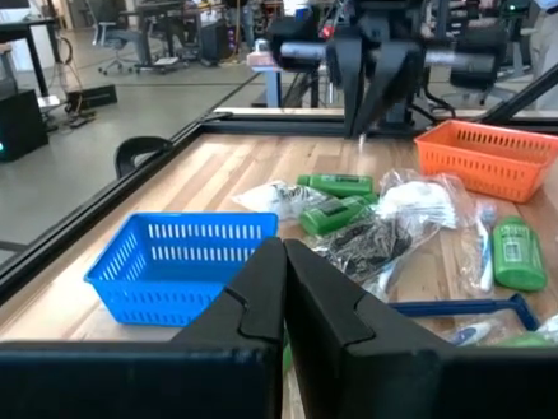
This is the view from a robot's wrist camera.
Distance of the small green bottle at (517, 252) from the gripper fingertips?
14in
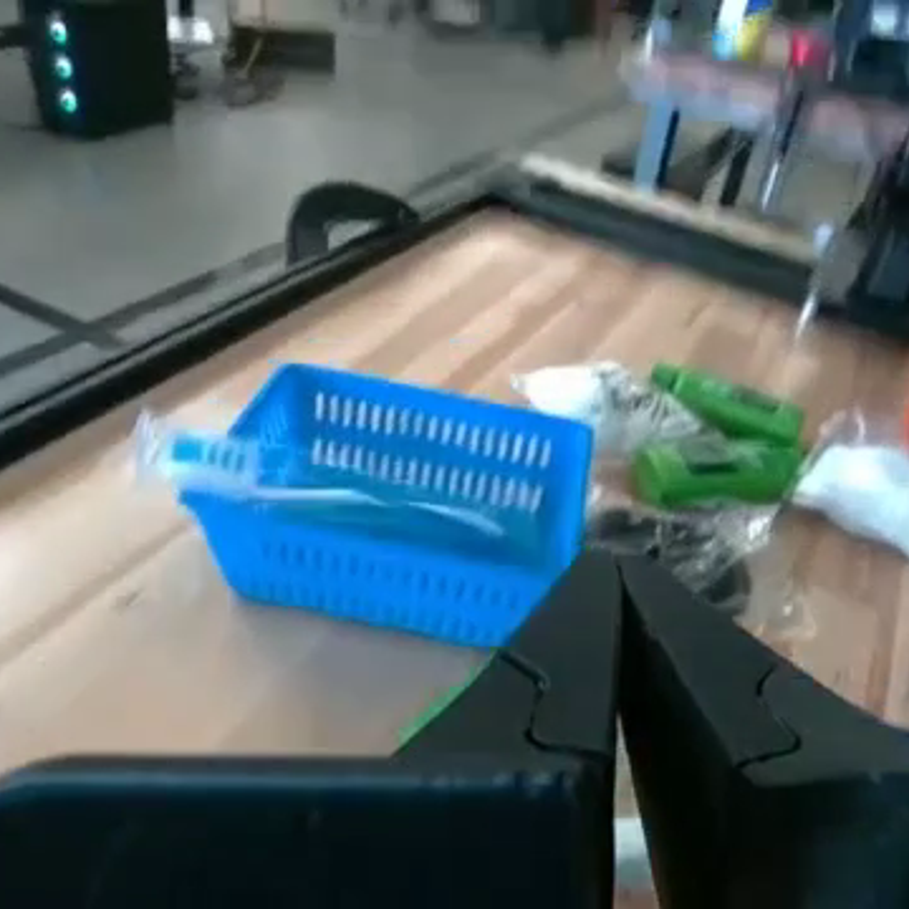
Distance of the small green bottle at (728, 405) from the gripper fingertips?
16in
